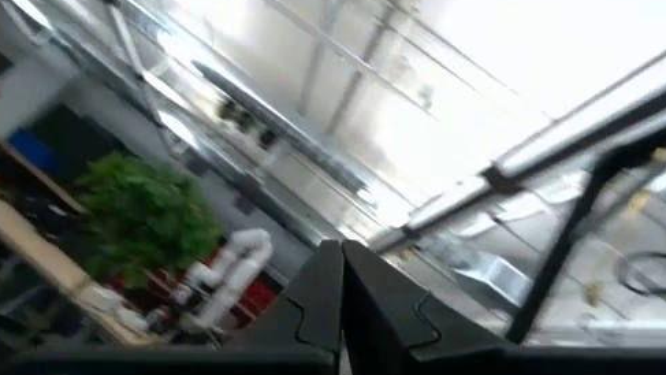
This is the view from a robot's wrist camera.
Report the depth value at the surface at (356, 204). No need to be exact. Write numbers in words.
Four hundred seventy-four centimetres.
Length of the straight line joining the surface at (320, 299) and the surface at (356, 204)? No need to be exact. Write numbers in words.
Four hundred sixty-seven centimetres.
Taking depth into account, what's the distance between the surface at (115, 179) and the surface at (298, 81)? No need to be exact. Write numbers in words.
Three hundred twenty-five centimetres.
